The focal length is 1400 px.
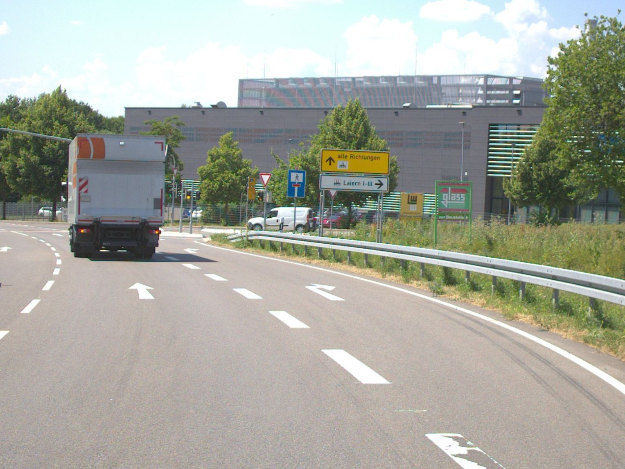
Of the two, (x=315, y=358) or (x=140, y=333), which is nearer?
(x=315, y=358)

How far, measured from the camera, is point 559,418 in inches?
424

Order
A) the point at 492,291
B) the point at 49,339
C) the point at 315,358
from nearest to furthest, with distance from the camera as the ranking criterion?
the point at 315,358 → the point at 49,339 → the point at 492,291

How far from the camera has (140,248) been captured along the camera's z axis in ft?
141

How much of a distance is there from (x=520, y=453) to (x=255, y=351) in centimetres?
649

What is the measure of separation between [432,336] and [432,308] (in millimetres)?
5211

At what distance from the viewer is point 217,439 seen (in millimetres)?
9532

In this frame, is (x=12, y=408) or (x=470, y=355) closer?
(x=12, y=408)

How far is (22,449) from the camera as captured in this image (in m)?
8.90

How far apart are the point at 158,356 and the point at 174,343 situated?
5.26ft

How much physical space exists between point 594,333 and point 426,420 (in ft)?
26.2

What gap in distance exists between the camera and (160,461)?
8607 mm

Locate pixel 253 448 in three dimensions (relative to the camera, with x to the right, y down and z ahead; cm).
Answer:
(-38, 138, 910)

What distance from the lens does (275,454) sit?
8903 millimetres

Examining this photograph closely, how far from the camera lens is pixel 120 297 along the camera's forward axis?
24153 millimetres

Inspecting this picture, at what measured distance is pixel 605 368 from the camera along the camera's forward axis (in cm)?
1434

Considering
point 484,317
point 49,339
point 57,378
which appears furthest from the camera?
point 484,317

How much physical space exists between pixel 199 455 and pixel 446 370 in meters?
5.38

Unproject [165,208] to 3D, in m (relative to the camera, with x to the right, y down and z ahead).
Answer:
(-4.20, -0.74, 39.99)

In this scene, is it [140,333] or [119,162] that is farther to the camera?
[119,162]

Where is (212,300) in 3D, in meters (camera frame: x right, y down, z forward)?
(-1.69, 1.10, 23.62)

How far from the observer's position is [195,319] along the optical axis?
19503 millimetres

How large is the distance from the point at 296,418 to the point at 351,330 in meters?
7.71
